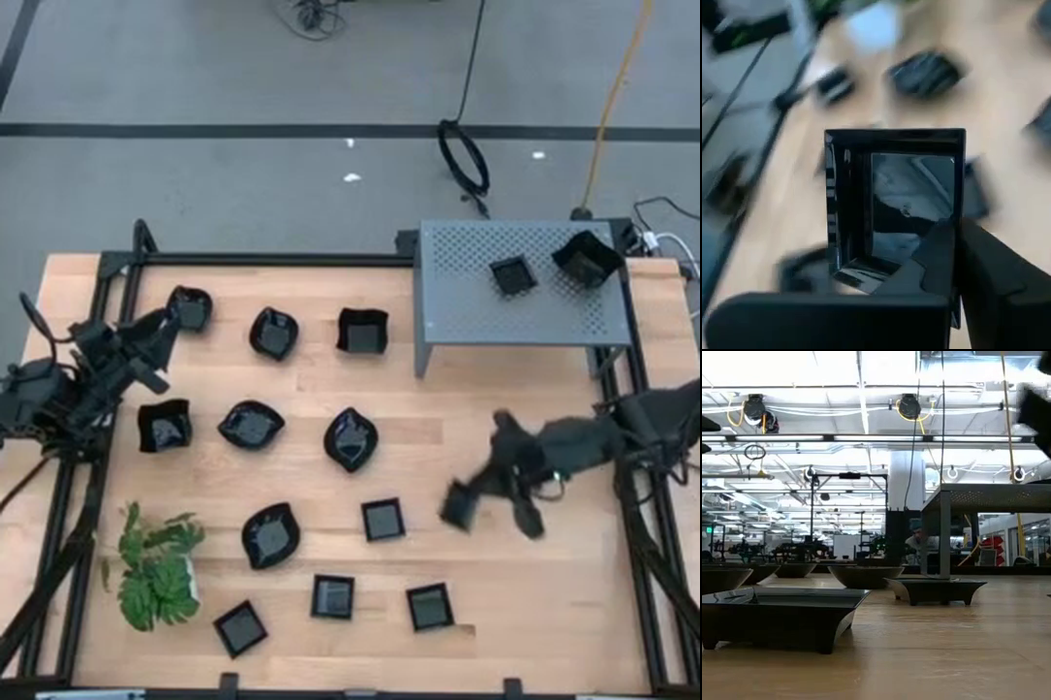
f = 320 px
The point at [905, 179] sits 12.1cm from the camera.
Measured point to point, the point at [1028, 279] and the square black plate at [895, 198] are 6.9cm apart.
The range from the camera to the square black plate at [895, 198] is 12.4cm.
Comparing the point at [1028, 279] with the point at [818, 223], the nearer to the camera is the point at [1028, 279].
Between the point at [766, 296] and the point at [909, 37], the greater distance from the camera belongs to the point at [909, 37].
The point at [932, 163] is at a depth of 11.5cm.
The Euclidean distance from the point at [905, 179] to the point at [909, 37] measures 41.3cm.
The image puts the point at [1011, 107] at a depth of 31.3cm.
